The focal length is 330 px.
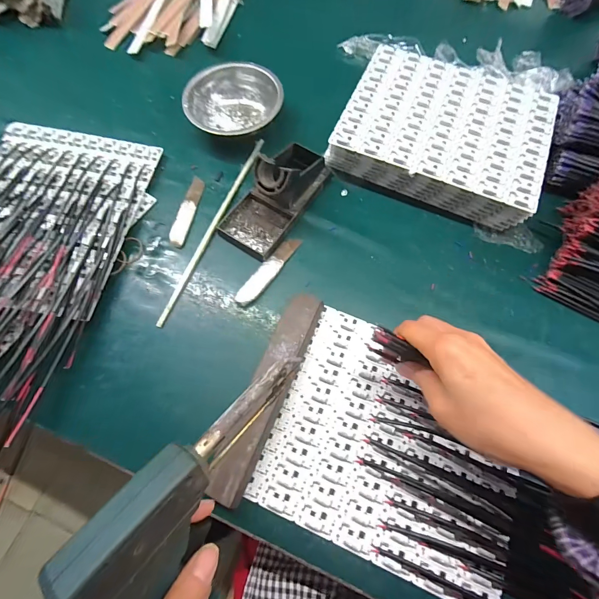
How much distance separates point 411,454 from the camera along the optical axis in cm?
30.5

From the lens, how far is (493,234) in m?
0.395

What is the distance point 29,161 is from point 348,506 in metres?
0.524

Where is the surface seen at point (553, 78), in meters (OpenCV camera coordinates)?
(0.332, -0.289, 0.428)

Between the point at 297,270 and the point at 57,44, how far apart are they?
22.21 inches

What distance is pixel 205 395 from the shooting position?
0.319m

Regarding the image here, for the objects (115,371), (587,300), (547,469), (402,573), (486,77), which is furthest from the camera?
(486,77)

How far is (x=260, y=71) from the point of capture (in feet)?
1.445

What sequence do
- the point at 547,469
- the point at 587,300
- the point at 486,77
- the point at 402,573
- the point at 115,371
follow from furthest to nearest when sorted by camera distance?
the point at 486,77
the point at 587,300
the point at 115,371
the point at 402,573
the point at 547,469

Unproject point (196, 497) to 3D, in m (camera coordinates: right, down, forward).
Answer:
(-0.060, 0.115, 0.190)

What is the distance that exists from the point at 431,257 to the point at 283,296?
181mm

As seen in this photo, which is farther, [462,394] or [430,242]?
[430,242]

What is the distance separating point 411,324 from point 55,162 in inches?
17.90

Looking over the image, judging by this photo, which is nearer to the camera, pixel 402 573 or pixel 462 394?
pixel 462 394

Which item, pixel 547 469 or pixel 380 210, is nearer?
pixel 547 469

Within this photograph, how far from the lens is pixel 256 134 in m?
0.439

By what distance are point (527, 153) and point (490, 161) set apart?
0.049 m

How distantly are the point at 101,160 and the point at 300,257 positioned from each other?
0.280m

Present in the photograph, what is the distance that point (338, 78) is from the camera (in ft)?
1.916

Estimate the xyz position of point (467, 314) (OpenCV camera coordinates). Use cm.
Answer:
(18.5, 1.7, 36.0)

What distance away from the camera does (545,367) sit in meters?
0.346

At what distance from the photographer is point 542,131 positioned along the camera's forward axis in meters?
0.396

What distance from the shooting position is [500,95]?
415mm
